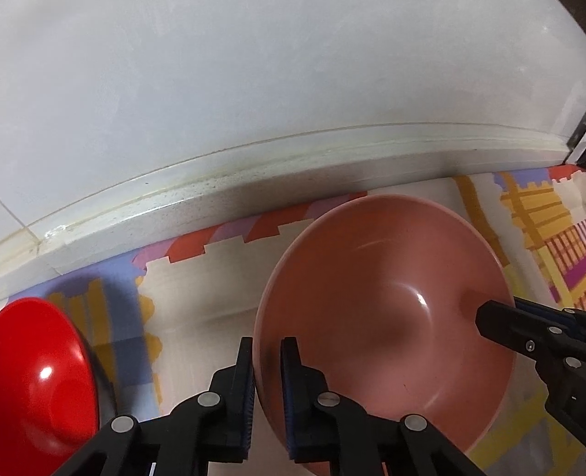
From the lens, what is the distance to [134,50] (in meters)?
0.09

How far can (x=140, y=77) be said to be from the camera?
10.4 centimetres

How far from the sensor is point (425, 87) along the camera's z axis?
0.16 meters

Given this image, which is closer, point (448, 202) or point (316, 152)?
point (316, 152)

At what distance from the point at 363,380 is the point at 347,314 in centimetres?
3.6

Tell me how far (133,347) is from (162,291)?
4.1cm

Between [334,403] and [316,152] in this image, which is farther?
[316,152]

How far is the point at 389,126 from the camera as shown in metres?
0.19

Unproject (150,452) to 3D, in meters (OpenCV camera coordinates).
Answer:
(-0.038, 0.058, 0.053)

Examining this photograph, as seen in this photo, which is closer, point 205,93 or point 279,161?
point 205,93

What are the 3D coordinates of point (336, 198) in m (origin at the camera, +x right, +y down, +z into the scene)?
(0.032, -0.029, 0.202)

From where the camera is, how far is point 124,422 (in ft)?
0.18

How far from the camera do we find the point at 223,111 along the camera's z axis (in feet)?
0.46

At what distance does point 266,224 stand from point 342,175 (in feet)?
0.21

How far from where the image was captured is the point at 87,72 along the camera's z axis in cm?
8.7

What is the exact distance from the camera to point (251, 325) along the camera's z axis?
15.8 centimetres

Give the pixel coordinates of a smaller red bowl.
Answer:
(32, 389)

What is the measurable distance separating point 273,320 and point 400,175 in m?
0.16

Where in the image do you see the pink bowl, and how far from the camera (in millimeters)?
[385,311], 140 millimeters
